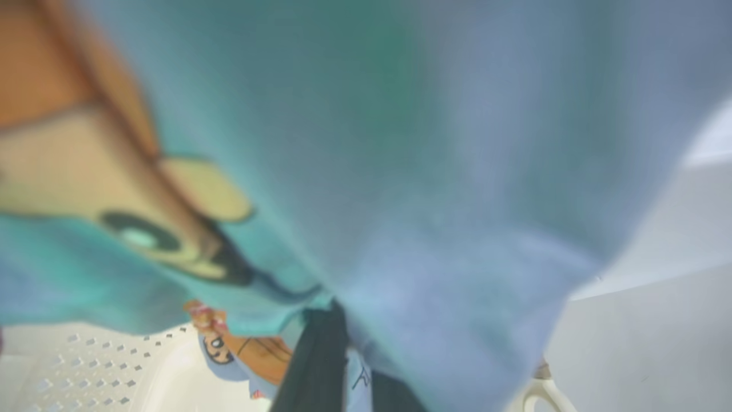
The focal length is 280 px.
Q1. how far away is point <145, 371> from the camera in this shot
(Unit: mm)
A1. In camera coordinates, point <145, 371> has a depth of 209 mm.

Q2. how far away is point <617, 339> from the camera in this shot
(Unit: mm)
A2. In camera coordinates, point <617, 339> has a depth of 300 mm.

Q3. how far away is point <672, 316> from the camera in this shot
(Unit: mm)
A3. In camera coordinates, point <672, 316> has a depth of 329 mm.

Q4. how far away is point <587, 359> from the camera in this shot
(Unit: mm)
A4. In camera coordinates, point <587, 359> has a depth of 282 mm.

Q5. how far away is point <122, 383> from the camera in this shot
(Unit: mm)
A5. In camera coordinates, point <122, 383> has a depth of 194 mm.

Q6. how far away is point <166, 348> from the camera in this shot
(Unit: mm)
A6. In camera coordinates, point <166, 348> has a depth of 218 mm.

